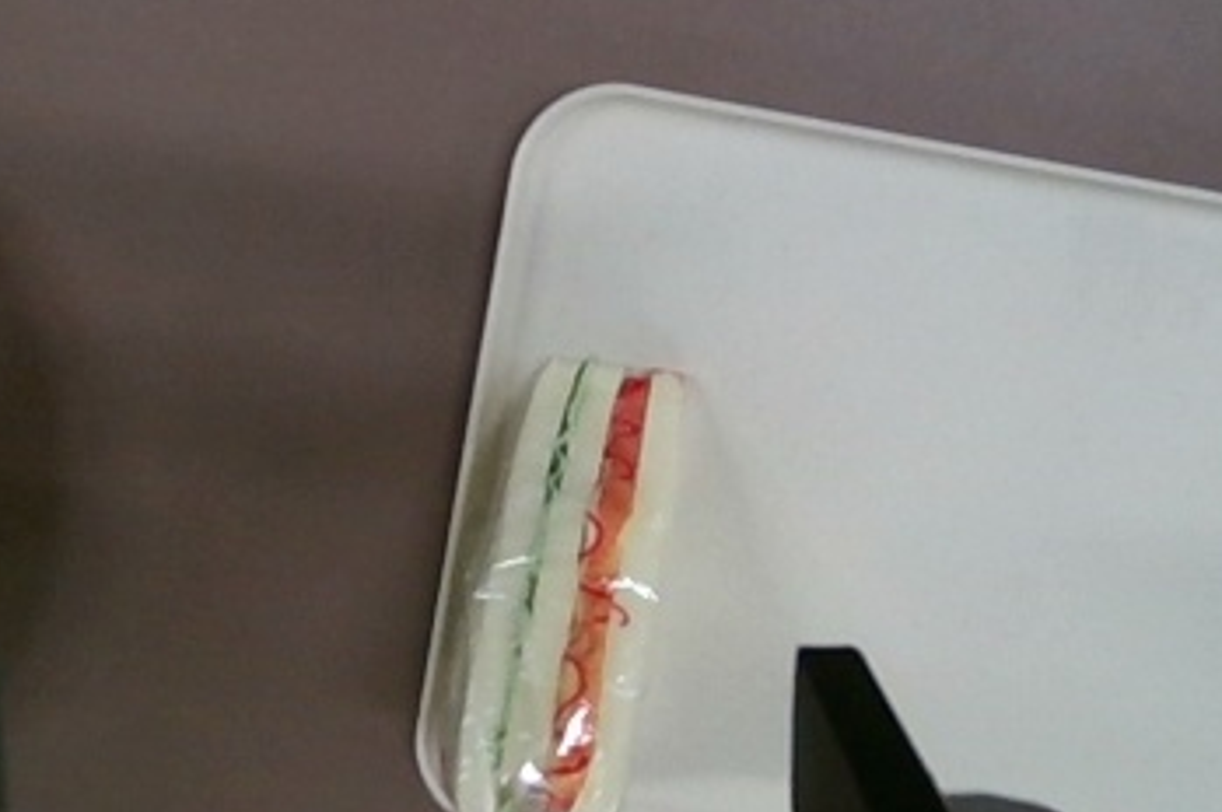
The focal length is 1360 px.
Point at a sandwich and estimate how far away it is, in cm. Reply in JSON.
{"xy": [579, 586], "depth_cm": 42.6}
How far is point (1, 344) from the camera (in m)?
0.47
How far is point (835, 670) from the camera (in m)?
0.14
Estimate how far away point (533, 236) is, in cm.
44.9
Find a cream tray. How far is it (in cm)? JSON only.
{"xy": [1122, 449], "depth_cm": 44.0}
